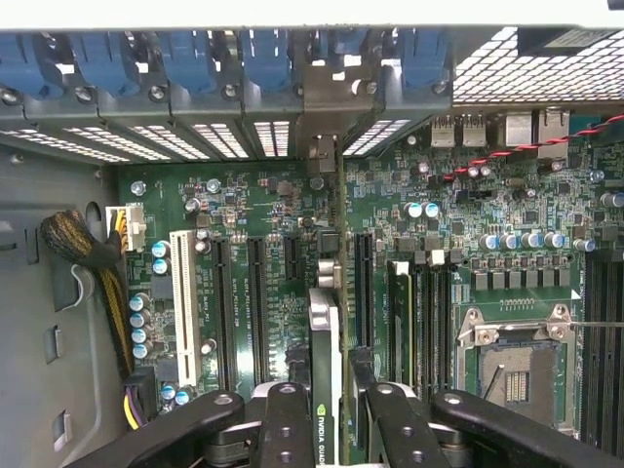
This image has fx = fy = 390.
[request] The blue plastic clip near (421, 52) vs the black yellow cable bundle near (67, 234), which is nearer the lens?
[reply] The blue plastic clip
